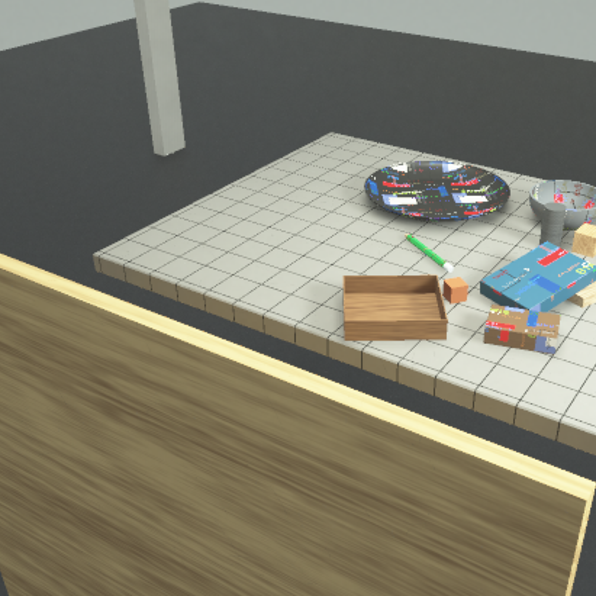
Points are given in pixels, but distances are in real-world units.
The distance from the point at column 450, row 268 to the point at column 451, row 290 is 86 mm.
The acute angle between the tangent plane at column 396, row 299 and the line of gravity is 87 deg.
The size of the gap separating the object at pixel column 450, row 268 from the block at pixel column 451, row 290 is 52 mm.
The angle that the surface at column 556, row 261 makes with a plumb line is 80 deg.
